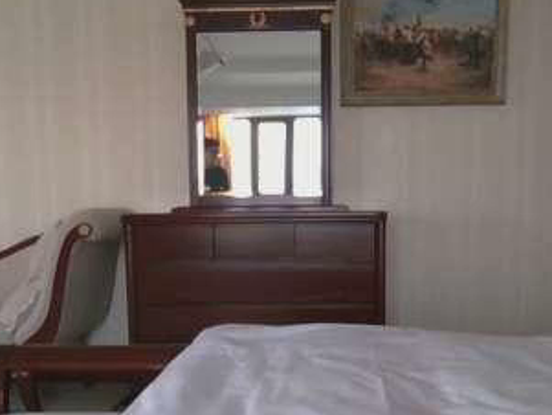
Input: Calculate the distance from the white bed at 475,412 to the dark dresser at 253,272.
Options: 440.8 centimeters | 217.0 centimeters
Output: 217.0 centimeters
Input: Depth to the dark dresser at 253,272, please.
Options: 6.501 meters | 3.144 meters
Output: 3.144 meters
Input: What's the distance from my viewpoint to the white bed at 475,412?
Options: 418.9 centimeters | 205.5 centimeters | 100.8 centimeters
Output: 100.8 centimeters
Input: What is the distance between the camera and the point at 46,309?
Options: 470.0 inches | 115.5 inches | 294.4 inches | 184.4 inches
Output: 115.5 inches
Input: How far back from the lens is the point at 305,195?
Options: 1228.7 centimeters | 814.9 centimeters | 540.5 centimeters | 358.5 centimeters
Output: 358.5 centimeters
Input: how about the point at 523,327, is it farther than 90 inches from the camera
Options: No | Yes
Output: Yes
